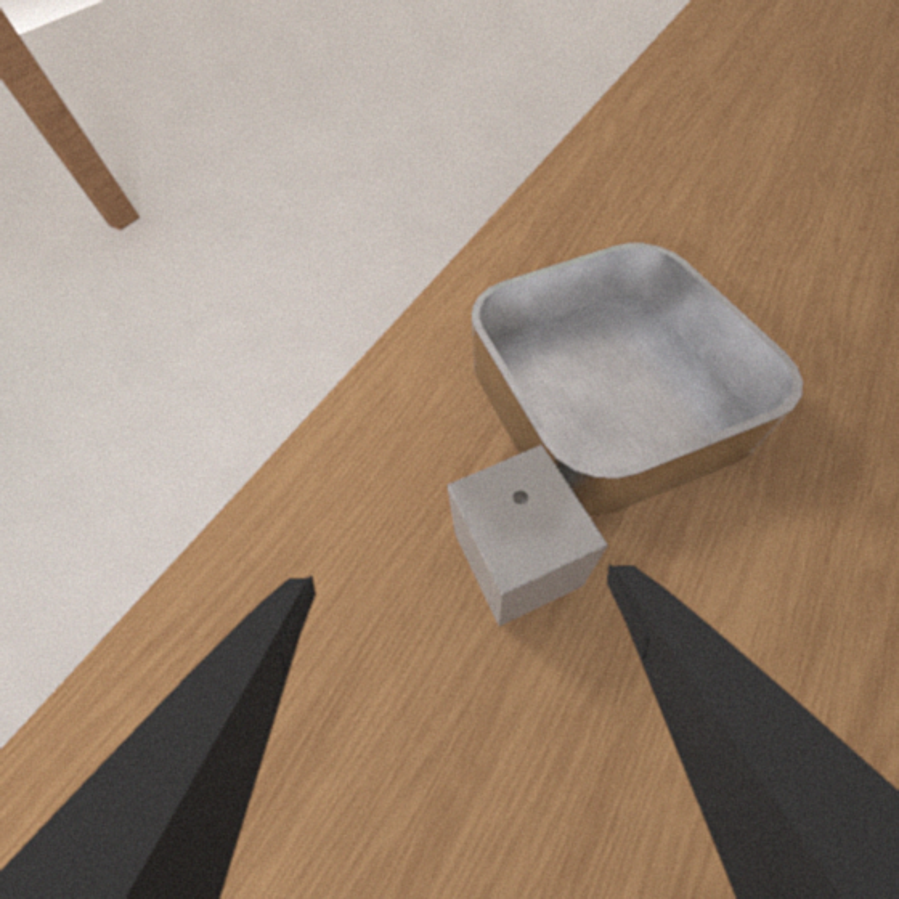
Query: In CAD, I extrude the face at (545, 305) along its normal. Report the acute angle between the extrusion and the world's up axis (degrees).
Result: 90°
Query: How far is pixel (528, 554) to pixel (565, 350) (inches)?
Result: 8 in
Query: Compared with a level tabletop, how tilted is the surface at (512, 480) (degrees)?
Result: 0°
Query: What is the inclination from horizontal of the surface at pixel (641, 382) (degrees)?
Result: 0°
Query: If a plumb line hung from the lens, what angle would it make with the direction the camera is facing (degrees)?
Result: 32°
